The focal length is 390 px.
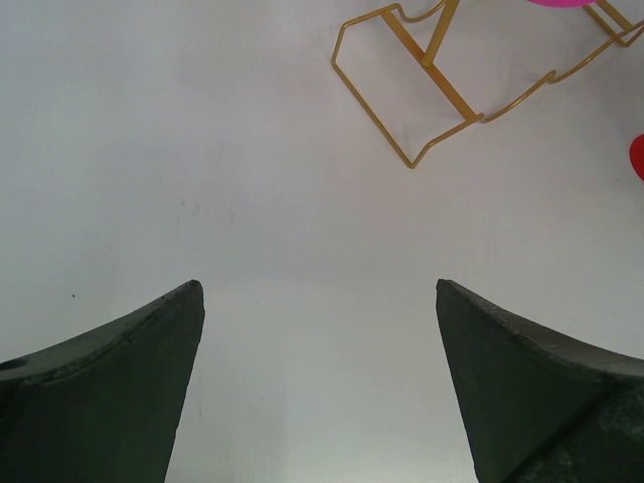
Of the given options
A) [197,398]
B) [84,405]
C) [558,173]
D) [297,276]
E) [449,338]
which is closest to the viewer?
[84,405]

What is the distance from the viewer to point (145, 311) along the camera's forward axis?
11.1 centimetres

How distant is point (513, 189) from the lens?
40.1cm

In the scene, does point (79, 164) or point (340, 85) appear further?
point (340, 85)

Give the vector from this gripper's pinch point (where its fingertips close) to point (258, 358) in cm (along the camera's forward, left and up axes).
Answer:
(17.9, 5.4, -7.9)

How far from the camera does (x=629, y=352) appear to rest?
0.36m

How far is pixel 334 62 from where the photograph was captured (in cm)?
42.1

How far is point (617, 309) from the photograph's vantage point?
0.37 m

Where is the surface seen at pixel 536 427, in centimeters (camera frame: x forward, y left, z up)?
(8.0, -4.4, -3.8)

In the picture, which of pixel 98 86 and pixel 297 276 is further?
pixel 98 86

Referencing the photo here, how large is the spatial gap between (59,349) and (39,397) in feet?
0.08

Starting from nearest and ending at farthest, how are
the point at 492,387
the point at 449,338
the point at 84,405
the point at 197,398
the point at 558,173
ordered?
the point at 84,405 → the point at 492,387 → the point at 449,338 → the point at 197,398 → the point at 558,173

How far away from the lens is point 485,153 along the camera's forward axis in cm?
41.1

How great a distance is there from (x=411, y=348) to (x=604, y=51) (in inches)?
17.28

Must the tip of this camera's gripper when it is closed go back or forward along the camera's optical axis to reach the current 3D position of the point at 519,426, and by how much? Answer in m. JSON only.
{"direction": "back", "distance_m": 0.062}

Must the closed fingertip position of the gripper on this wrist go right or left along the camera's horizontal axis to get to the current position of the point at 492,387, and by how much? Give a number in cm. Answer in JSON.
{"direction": "right", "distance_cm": 4.6}

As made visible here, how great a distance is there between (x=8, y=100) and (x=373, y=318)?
406mm

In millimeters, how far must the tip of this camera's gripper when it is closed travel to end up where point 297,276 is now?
204

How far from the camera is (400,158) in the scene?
1.306 feet

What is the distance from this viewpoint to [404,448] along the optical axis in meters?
0.32

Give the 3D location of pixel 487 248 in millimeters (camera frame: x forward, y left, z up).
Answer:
(378, -157, -6)

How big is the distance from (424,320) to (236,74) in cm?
31.1

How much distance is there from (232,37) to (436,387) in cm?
40.9

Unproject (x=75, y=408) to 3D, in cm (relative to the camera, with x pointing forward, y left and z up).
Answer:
(7.2, 4.7, -3.1)

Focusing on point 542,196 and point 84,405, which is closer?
point 84,405

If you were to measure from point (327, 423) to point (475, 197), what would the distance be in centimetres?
25.5

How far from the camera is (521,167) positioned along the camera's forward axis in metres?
0.41
